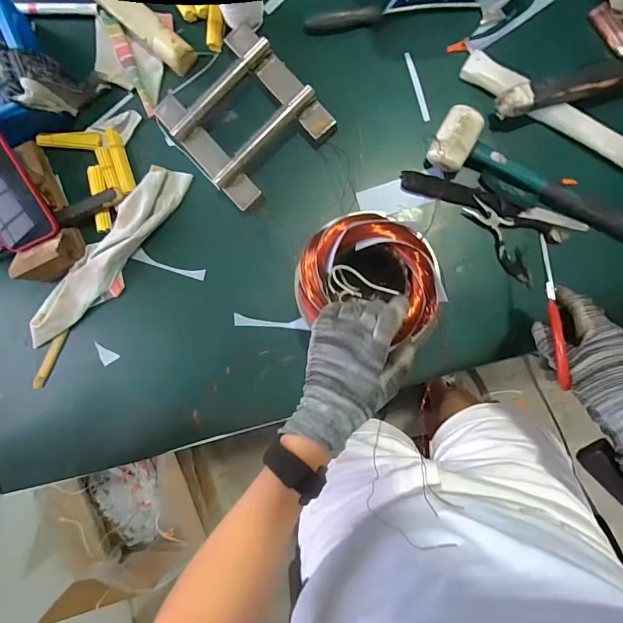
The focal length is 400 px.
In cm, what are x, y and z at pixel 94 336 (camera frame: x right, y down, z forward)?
(-32.6, 3.8, 60.4)

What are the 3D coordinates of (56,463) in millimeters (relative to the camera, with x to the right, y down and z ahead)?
(-385, 230, 606)

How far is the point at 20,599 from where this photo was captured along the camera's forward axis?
4.689 feet

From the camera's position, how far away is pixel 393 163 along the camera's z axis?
0.554 m

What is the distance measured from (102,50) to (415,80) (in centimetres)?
45.9

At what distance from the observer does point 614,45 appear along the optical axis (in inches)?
19.54

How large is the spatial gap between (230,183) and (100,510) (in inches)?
39.97

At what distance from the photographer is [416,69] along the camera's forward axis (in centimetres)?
54.3

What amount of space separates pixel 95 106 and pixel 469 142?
551mm

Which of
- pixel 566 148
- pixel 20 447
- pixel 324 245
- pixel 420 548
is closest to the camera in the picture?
pixel 420 548

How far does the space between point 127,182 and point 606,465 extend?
676mm

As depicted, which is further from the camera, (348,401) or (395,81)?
(395,81)

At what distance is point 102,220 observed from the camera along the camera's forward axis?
1.943 feet

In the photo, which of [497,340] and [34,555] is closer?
[497,340]

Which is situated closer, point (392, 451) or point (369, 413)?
point (369, 413)

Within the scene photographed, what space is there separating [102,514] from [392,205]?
111.4cm

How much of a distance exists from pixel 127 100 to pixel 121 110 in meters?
0.017

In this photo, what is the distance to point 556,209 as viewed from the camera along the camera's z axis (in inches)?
20.07

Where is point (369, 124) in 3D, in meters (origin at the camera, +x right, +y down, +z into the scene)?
(0.081, -0.259, 0.556)

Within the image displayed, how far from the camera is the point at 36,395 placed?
62.0 cm

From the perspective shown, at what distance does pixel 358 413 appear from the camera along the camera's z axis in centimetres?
36.1

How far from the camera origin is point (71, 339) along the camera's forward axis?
0.608m

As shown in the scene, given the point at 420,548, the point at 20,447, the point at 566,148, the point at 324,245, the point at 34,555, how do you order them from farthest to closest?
the point at 34,555
the point at 20,447
the point at 566,148
the point at 324,245
the point at 420,548
